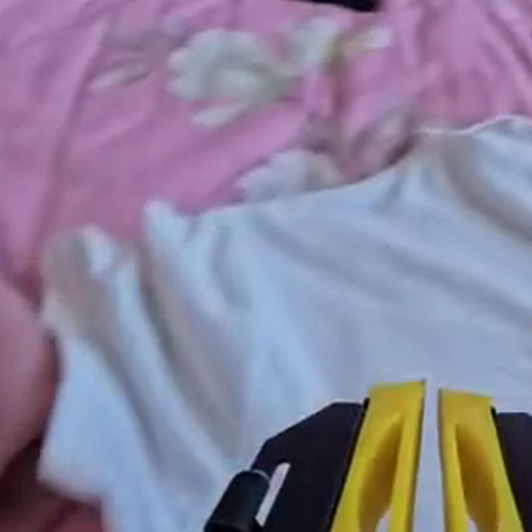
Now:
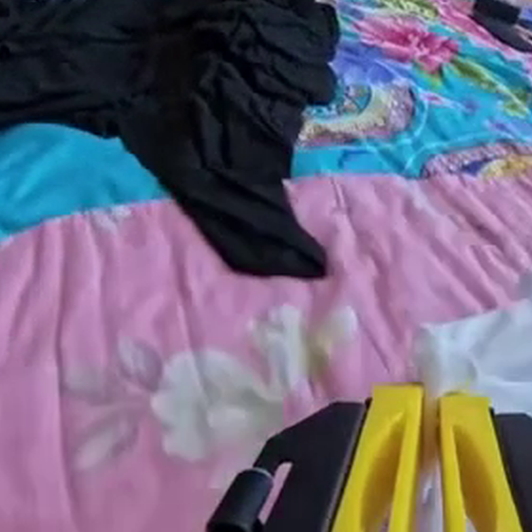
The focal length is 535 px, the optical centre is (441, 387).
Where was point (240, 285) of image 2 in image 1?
[290, 3]
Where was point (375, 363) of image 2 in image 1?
[395, 73]
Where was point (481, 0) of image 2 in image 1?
out of view
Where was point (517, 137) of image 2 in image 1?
out of view
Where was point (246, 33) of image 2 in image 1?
out of view
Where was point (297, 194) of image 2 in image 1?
out of view
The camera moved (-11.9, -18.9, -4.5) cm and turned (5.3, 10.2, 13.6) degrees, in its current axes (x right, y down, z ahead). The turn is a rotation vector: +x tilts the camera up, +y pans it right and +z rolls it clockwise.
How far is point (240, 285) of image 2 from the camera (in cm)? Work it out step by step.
In image 1: (290, 3)
Lens distortion: too large to triangulate
Depth ≈ 47.2 cm
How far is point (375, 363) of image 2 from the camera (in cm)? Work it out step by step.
In image 1: (395, 73)
Lens distortion: too large to triangulate
Depth ≈ 47.0 cm
